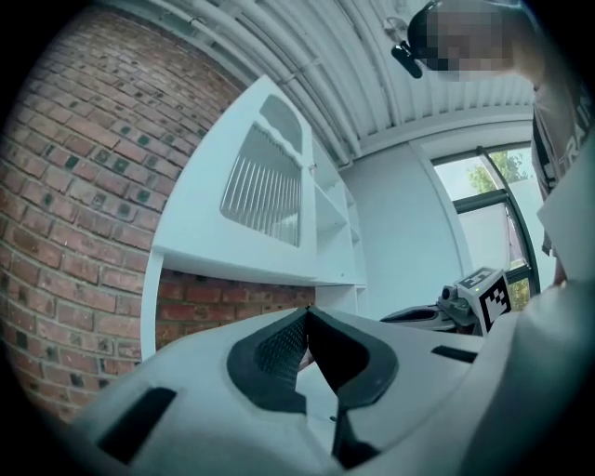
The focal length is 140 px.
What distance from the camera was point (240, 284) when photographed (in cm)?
48.7

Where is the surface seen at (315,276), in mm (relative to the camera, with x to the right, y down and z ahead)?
(29, 91, 319)

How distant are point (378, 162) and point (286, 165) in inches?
61.81

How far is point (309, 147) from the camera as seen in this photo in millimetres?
468

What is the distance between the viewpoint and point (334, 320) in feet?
0.29

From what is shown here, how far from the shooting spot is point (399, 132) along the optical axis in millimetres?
1189

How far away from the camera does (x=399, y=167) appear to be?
1244 millimetres

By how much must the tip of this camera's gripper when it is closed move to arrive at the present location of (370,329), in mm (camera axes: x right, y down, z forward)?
(31, 0, -42)

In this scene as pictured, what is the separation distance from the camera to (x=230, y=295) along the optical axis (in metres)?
0.44

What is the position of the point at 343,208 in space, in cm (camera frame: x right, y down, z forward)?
(23.6, -16.8, 79.3)

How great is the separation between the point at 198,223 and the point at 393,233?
137.1 centimetres

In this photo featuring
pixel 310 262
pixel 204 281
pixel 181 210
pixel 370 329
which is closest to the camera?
pixel 370 329

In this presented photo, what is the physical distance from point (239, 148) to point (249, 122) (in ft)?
0.30

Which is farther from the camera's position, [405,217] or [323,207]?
[405,217]

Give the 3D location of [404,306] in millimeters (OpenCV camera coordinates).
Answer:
(822, 557, 926)

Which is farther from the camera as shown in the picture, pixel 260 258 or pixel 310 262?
pixel 310 262

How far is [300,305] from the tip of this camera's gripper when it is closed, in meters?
0.72

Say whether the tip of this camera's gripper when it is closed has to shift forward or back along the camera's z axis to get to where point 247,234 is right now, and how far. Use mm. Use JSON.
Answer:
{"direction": "forward", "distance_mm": 84}

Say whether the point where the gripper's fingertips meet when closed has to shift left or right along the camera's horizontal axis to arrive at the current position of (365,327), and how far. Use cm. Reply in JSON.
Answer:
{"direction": "right", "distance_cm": 3.0}

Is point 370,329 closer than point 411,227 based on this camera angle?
Yes

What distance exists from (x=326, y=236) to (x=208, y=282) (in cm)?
61.1

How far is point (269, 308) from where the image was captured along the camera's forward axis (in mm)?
571

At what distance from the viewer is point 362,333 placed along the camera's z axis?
65 mm

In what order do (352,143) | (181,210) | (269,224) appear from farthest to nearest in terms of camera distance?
(352,143)
(269,224)
(181,210)

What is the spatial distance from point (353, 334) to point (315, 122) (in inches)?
56.30

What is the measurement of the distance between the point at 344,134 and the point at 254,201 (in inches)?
53.56

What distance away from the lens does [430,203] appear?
99.9cm
